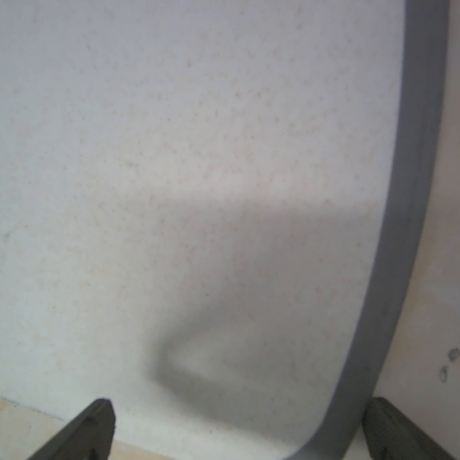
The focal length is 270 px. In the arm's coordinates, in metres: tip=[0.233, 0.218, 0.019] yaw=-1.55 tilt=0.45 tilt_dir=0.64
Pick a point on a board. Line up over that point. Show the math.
Board: pixel (151, 164)
Going straight down, the gripper lands at: (243, 390)
Offset right in the image ≈ -0.034 m
Offset up in the image ≈ 0.078 m
Image right, in the arm's axes = (cos(yaw), sin(yaw)) = (cos(-1.55), sin(-1.55)) = (0.021, -1.000)
Image up, in the arm's axes = (-sin(yaw), cos(yaw)) = (1.000, 0.021)
Move = offset right · image right + offset up · image up = -0.034 · (0.021, -1.000) + 0.078 · (1.000, 0.021) = (0.077, 0.036) m
Target = tip + move = (0.233, 0.218) + (0.077, 0.036) = (0.310, 0.254) m
Length of the move = √(0.077² + 0.036²) = 0.085 m
Lined up to begin with (within 0.02 m)? 0.085 ≥ 0.02, so no
